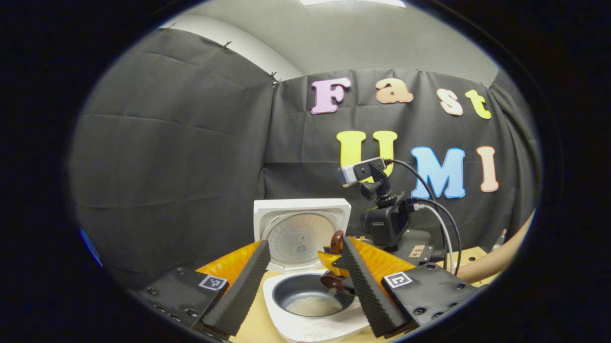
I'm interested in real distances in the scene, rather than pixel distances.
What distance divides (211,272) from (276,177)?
1007 millimetres

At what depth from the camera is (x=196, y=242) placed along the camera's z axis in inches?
24.14

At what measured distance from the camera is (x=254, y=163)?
1.033 metres

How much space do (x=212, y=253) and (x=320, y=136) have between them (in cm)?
107.4

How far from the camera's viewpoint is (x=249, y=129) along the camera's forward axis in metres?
0.991

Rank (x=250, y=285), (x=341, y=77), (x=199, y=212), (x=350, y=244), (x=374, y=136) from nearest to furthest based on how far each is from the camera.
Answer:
(x=250, y=285) < (x=350, y=244) < (x=199, y=212) < (x=374, y=136) < (x=341, y=77)

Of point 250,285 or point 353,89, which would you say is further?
point 353,89

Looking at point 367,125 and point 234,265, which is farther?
point 367,125

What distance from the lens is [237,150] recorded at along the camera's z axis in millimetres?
907

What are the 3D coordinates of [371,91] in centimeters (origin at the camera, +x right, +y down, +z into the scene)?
(46.9, -63.7, 91.3)

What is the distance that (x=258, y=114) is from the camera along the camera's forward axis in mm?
1065

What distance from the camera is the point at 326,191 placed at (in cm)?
95.9

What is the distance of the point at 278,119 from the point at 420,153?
1020 mm

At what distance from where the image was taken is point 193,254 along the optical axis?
0.575 meters

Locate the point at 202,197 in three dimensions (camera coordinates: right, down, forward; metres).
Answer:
(-0.538, 0.155, 0.692)

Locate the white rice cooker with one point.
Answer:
(306, 309)

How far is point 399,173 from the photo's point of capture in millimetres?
794

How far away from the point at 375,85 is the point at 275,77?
3.062 ft
